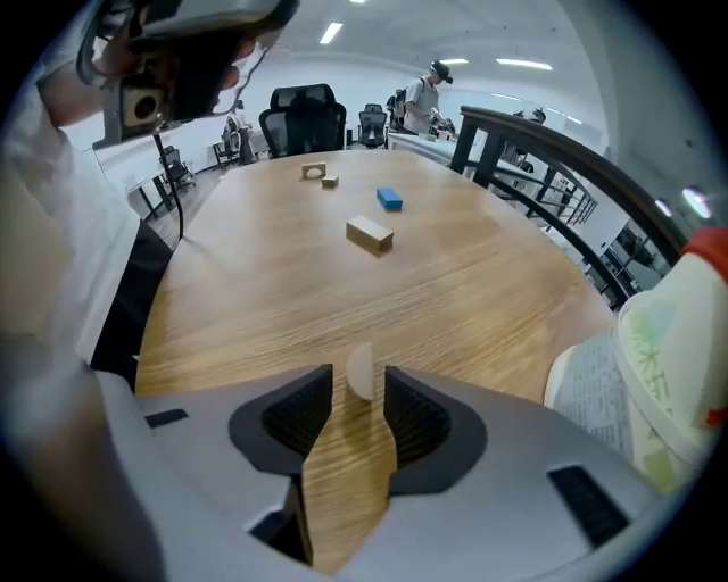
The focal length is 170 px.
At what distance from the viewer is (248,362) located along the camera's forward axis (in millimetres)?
125

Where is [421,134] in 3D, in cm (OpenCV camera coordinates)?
(56.0, -137.2, 120.4)

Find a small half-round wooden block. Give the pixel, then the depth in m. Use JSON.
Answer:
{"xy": [358, 374], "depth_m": 0.109}

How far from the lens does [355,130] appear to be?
3.712 m

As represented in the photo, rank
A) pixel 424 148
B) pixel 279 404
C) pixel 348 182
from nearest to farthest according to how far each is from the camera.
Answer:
pixel 279 404 < pixel 348 182 < pixel 424 148

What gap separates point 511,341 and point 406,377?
0.465ft

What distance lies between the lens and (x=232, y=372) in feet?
0.385

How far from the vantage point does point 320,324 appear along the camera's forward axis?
0.150m

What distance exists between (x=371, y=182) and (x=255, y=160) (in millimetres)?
5203

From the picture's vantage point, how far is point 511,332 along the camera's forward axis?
0.148 m

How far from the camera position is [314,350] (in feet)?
0.445

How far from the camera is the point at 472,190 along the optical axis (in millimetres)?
406

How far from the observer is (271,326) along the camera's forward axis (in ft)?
0.479

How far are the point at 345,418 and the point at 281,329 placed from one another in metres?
0.091

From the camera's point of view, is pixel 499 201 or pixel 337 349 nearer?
pixel 337 349

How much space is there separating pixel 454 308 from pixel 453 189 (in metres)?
0.389

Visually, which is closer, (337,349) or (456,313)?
(337,349)

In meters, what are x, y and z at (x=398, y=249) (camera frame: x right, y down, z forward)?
(0.051, -0.048, 0.218)
